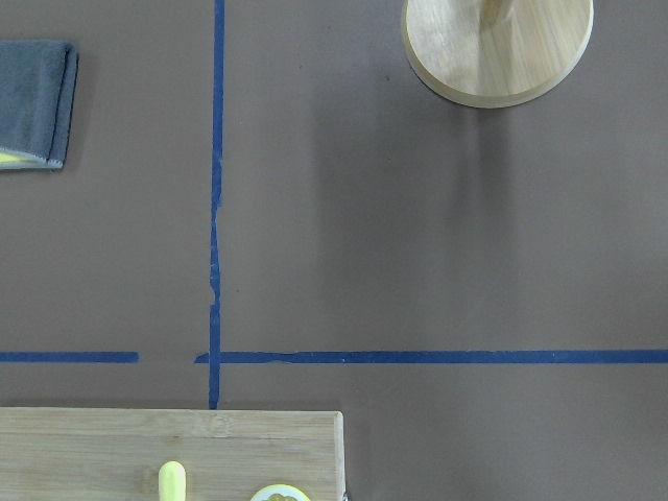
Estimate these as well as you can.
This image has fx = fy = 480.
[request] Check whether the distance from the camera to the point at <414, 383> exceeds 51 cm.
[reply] Nope
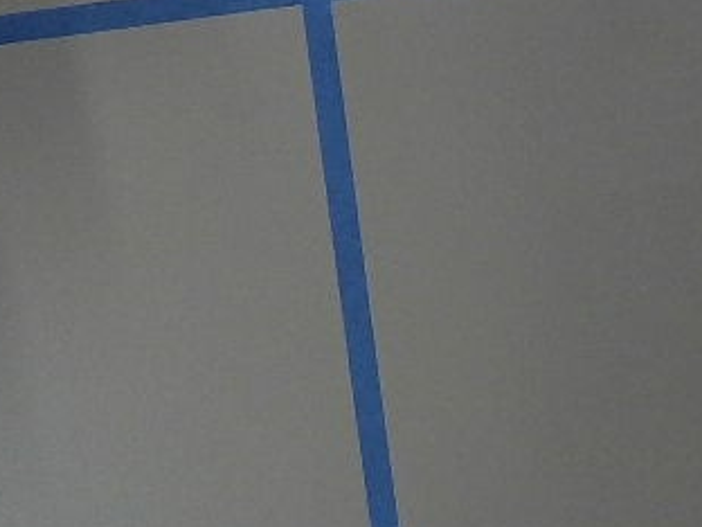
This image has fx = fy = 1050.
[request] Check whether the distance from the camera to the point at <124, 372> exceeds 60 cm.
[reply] Nope
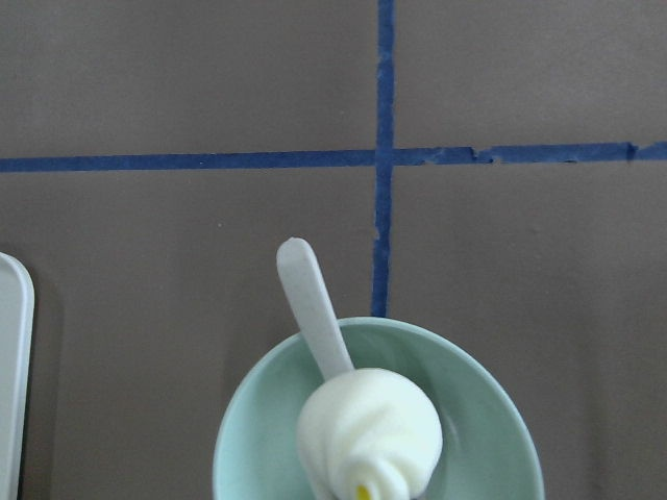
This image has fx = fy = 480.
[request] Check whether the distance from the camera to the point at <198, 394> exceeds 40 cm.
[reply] Nope
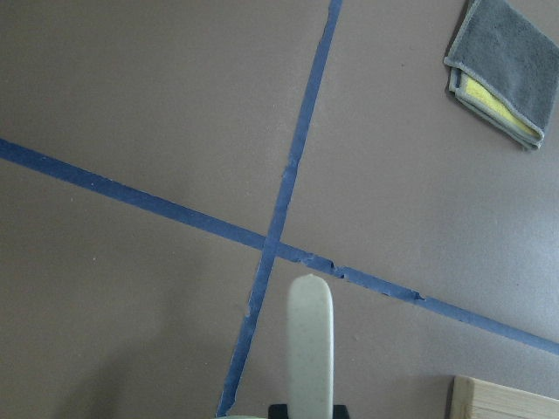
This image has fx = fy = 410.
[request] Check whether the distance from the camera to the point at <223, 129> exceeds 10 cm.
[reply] Yep
